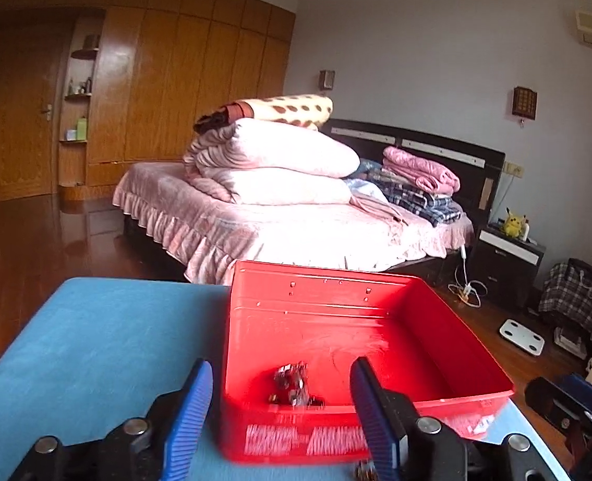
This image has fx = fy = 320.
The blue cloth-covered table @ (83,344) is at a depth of 10.6 inches.
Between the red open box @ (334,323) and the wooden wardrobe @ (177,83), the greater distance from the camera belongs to the wooden wardrobe.
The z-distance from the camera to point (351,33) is 117.9 inches.
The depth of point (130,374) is 9.9 inches.
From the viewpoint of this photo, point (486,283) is 75.8 inches away.
